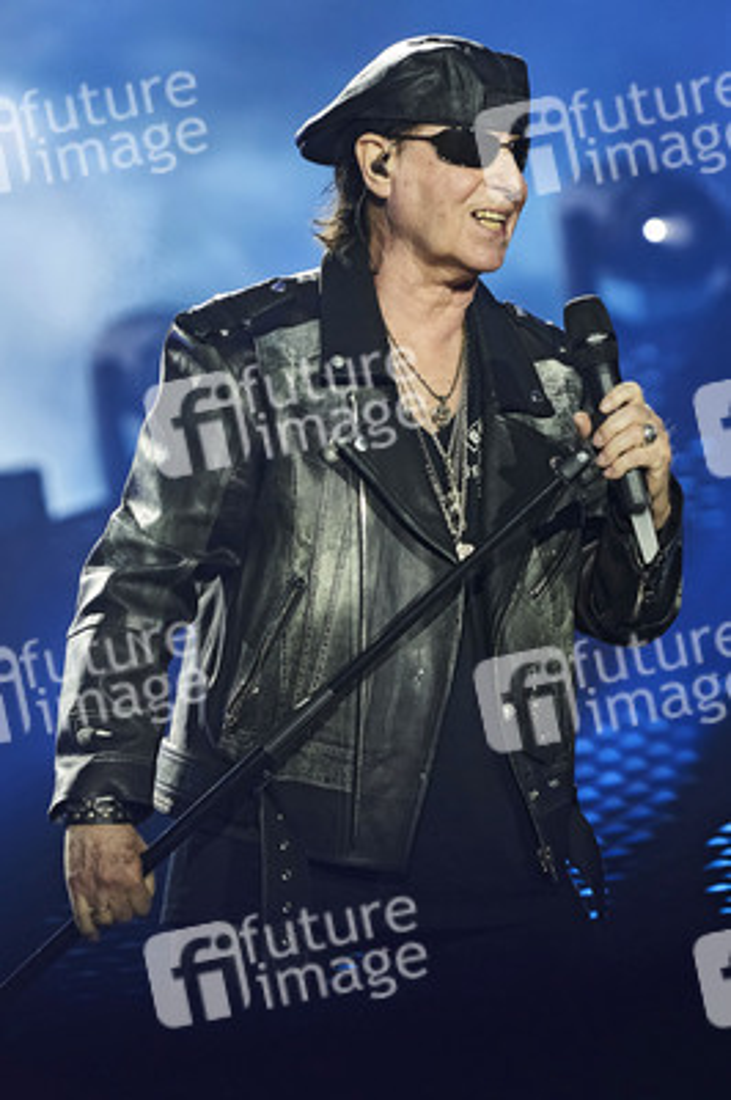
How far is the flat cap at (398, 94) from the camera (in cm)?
550.0
